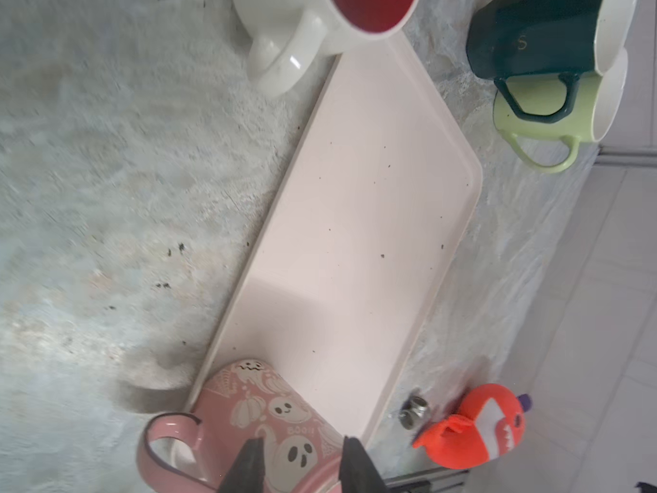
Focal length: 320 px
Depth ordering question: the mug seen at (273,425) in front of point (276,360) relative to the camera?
yes
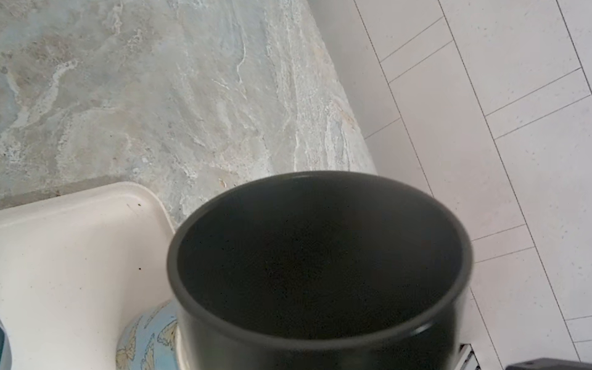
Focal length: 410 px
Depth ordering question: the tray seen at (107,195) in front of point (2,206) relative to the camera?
no
